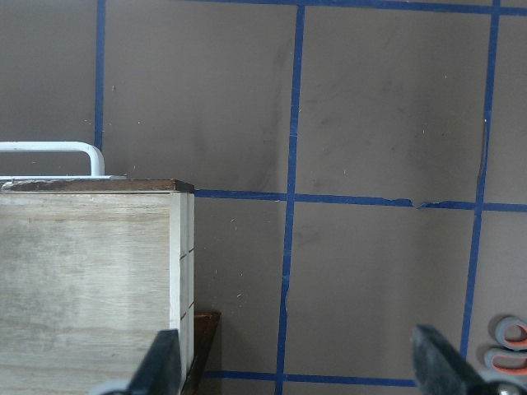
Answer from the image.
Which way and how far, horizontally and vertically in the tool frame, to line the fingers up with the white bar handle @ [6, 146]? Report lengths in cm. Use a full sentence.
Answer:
Aligning the claw with the white bar handle @ [6, 146] in the gripper's frame takes 25.1 cm left and 8.6 cm up.
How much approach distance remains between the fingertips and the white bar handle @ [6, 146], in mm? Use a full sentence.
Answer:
The along-axis distance from the fingertips to the white bar handle @ [6, 146] works out to 196 mm.
